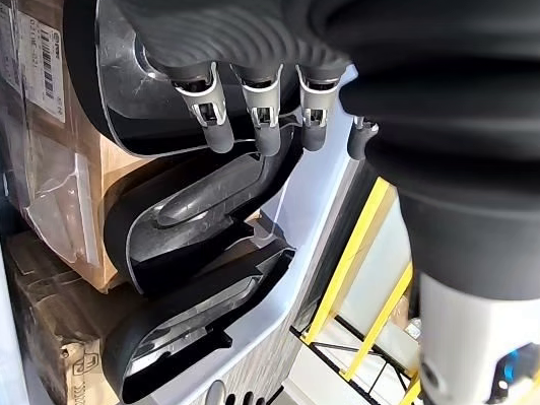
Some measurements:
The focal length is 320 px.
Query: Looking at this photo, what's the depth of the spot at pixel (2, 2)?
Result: 28.3 cm.
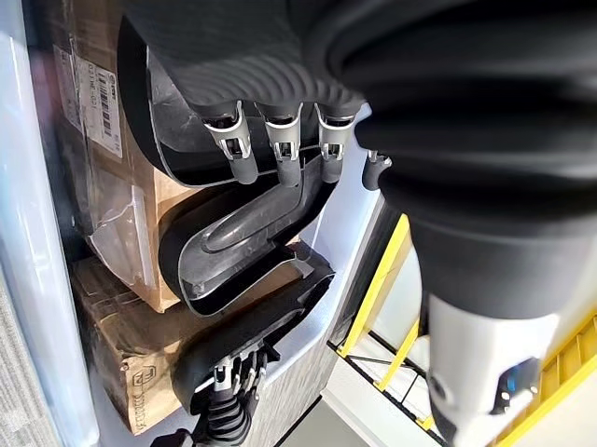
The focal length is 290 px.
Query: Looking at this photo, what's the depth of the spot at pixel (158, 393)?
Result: 34.3 cm.
